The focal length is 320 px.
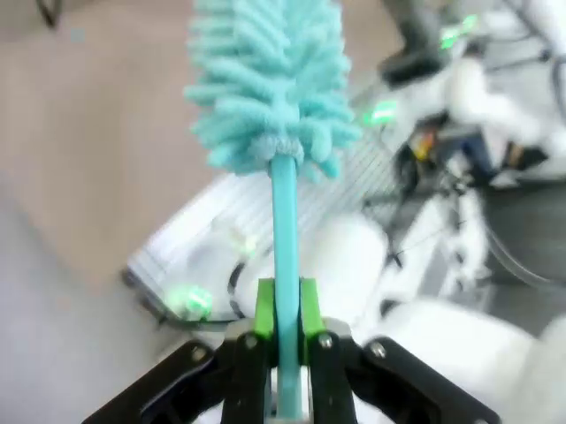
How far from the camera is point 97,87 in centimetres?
41.8

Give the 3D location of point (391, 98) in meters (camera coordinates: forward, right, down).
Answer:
(0.968, 0.338, -0.424)

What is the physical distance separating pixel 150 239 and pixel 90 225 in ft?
0.326

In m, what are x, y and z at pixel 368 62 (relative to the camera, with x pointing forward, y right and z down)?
(0.886, 0.245, -0.511)

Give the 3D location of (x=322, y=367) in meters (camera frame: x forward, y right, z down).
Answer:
(0.093, 0.010, 0.045)

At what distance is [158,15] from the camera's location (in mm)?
480

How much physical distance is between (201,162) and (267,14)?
0.435m

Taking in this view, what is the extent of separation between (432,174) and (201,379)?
4.130 ft

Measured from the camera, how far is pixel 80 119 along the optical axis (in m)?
0.401

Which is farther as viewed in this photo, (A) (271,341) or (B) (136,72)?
(B) (136,72)

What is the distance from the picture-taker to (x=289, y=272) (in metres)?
0.128

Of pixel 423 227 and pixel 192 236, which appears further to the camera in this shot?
pixel 423 227

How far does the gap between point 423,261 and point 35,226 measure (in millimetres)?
1090

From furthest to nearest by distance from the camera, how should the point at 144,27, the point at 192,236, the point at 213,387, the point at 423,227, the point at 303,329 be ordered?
1. the point at 423,227
2. the point at 192,236
3. the point at 144,27
4. the point at 303,329
5. the point at 213,387

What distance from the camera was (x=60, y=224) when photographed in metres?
0.382

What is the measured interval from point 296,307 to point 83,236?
41.4 centimetres

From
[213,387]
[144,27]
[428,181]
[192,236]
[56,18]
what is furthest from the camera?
[428,181]

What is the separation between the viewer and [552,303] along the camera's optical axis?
1849 millimetres

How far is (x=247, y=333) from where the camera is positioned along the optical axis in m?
0.111

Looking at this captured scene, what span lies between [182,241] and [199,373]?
57.8 cm

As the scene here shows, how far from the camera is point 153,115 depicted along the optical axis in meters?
0.481

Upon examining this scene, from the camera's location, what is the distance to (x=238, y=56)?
128mm

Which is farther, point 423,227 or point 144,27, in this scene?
point 423,227
